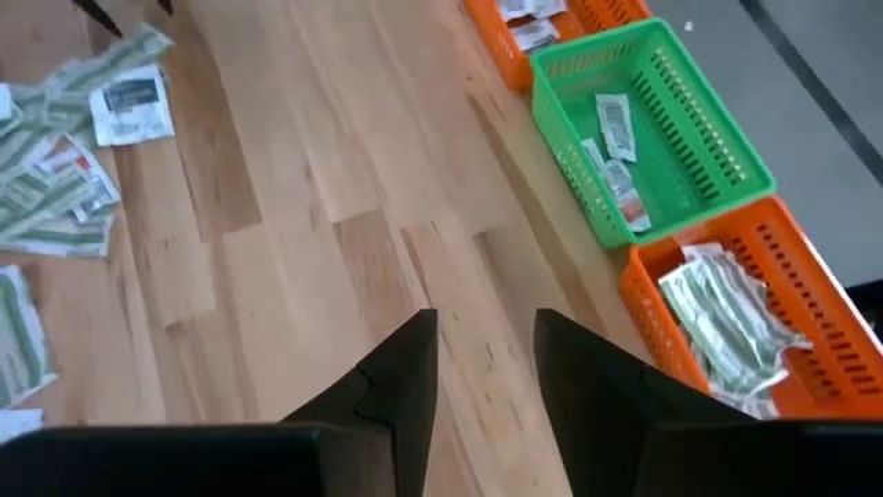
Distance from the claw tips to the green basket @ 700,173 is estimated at 290 millimetres.
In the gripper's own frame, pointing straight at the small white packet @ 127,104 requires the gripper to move up.
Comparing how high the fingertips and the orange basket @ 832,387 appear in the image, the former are higher.
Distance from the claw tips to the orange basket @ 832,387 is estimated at 295 millimetres.
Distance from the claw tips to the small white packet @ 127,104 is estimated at 364 millimetres.
